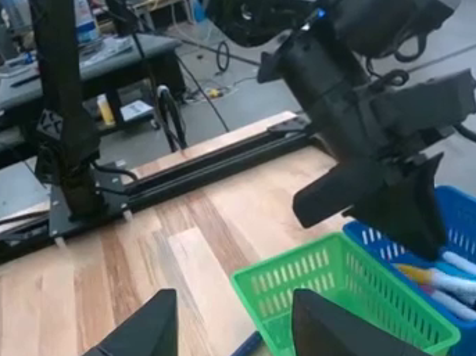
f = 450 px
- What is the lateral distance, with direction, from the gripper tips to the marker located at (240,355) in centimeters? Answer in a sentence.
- That's 3.1 cm to the right.
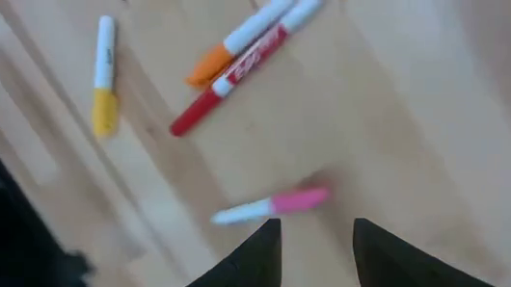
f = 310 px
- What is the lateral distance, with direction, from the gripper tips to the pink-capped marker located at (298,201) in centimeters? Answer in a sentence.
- That's 0.4 cm to the left.
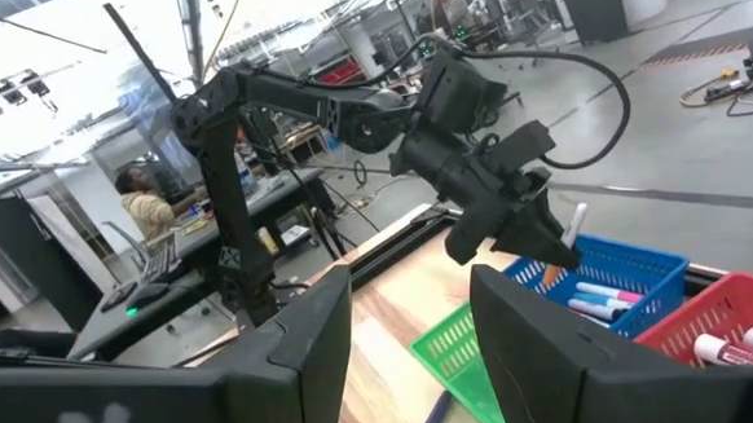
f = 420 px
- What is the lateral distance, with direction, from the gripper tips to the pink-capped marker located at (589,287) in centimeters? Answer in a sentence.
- That's 22.4 cm to the right.
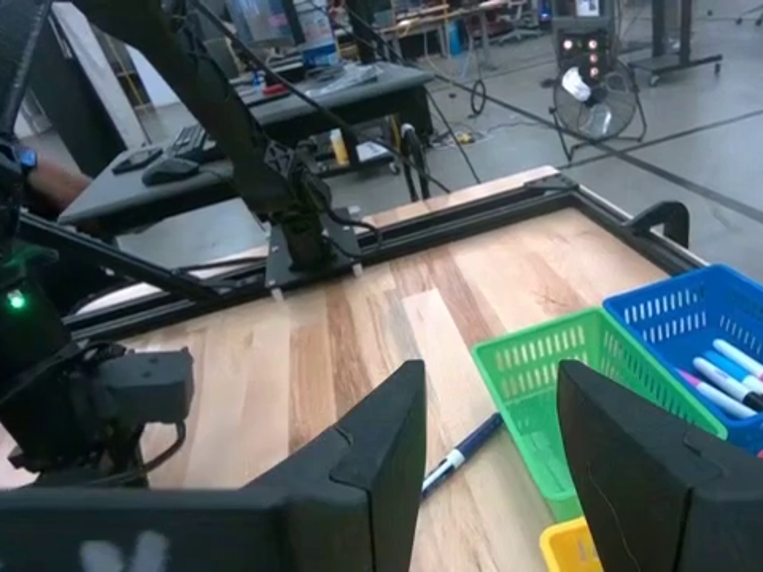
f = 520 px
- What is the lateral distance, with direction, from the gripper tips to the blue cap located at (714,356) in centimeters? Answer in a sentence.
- That's 20.7 cm to the right.
